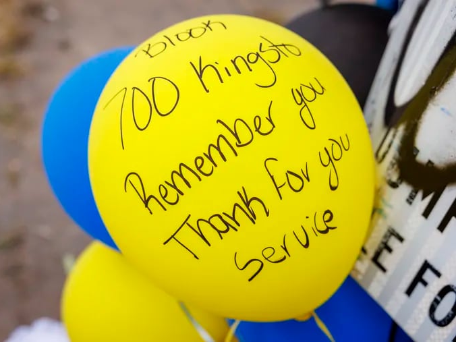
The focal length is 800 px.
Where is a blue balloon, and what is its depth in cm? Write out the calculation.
Pixel: (76, 137)
Opposite edges: (72, 218), (82, 63)
Apparent span = √((82 - 72)² + (218 - 63)²) = 155 px
Physical span ≈ 16.9 cm
Distance = focal length · physical span / apparent span = 800 · 16.9 / 155 = 87.2 cm
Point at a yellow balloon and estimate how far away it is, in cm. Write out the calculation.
Pixel: (235, 166)
Opposite edges: (162, 31), (313, 309)
Apparent span = √((313 - 162)² + (309 - 31)²) = 316 px
Physical span ≈ 28.2 cm
Distance = focal length · physical span / apparent span = 800 · 28.2 / 316 = 71.4 cm
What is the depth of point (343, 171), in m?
0.73
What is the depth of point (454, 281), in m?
0.76
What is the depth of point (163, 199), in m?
0.70
